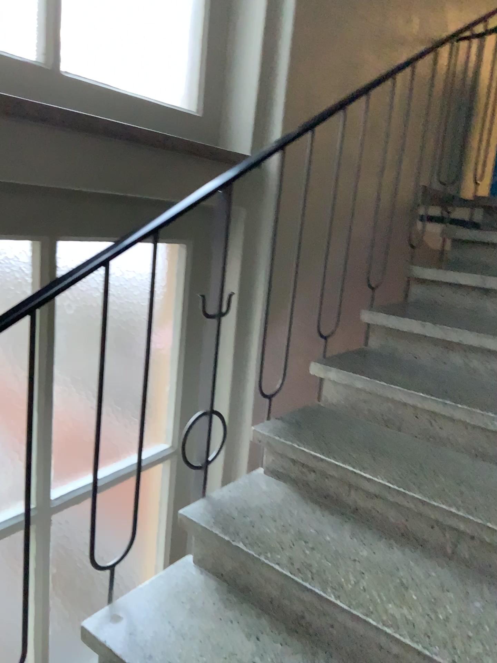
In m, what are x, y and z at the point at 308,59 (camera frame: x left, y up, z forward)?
(-0.23, 0.99, 2.07)

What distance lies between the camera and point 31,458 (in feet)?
5.21

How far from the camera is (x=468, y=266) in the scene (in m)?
2.45

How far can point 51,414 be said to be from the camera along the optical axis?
171 cm

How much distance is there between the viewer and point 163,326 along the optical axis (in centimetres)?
209

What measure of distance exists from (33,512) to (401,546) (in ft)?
3.38

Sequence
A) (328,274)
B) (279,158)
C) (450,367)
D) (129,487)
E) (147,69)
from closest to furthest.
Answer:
(129,487), (147,69), (450,367), (279,158), (328,274)

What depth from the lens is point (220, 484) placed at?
2.19 meters

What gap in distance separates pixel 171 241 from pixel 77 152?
0.67 m

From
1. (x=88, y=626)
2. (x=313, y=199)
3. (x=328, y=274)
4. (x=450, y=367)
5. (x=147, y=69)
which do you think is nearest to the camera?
(x=88, y=626)

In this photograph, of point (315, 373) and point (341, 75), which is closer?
point (315, 373)

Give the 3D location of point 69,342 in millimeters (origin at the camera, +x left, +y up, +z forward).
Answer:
(542, -54, 1682)

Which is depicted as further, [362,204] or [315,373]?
[362,204]

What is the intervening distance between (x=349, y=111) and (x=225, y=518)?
1.82 meters

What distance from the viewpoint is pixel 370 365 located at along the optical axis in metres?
2.02

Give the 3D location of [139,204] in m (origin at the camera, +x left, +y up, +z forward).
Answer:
(0.35, 0.39, 1.78)

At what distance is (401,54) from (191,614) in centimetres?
262

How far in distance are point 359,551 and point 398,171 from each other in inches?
72.6

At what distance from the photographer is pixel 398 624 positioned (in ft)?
3.89

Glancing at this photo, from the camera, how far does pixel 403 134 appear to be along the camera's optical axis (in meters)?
2.71

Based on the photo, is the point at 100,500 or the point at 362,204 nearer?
the point at 100,500

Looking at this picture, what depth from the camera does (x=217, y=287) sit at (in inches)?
59.6

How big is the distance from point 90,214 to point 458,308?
56.2 inches
